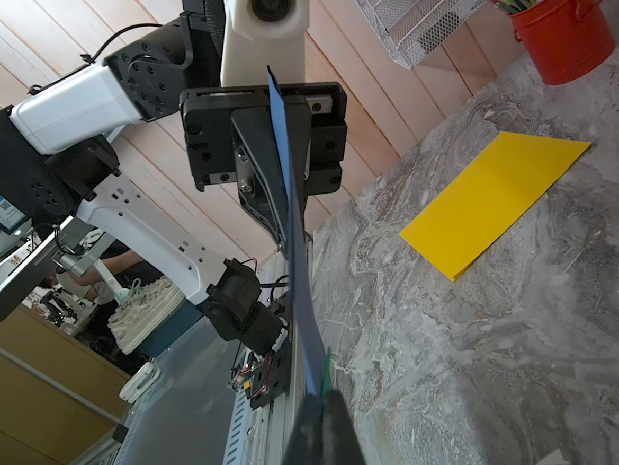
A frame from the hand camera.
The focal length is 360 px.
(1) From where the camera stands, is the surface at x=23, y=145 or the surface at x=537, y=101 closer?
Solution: surface at x=23, y=145
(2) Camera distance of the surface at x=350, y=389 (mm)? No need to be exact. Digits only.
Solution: 418
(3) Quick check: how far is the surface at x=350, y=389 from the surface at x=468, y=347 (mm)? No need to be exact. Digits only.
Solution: 148
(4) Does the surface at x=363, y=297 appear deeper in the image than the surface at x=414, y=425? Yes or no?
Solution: yes
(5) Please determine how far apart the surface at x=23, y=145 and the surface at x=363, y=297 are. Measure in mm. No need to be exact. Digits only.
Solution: 440
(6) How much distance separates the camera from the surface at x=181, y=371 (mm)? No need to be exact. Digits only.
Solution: 828
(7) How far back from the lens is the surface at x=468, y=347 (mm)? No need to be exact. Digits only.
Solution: 336
